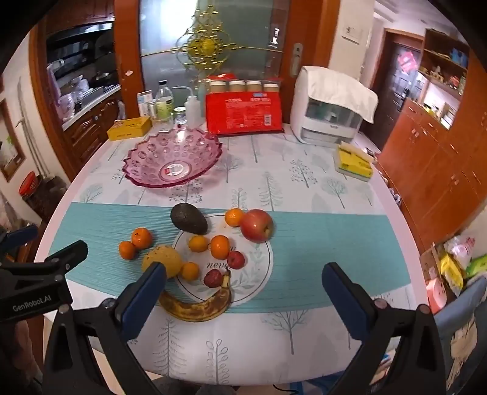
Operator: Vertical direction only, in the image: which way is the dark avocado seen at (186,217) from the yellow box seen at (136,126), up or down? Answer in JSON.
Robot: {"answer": "down"}
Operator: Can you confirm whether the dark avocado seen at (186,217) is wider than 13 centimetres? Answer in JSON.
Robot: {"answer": false}
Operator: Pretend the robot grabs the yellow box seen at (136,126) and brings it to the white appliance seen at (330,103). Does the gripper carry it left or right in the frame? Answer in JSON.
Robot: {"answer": "right"}
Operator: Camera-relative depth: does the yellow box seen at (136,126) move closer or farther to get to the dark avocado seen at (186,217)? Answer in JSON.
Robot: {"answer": "closer"}
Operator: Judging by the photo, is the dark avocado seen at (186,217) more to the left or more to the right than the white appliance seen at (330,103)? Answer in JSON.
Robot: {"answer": "left"}
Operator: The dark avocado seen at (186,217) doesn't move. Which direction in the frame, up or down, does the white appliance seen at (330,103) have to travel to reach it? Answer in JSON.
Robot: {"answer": "down"}
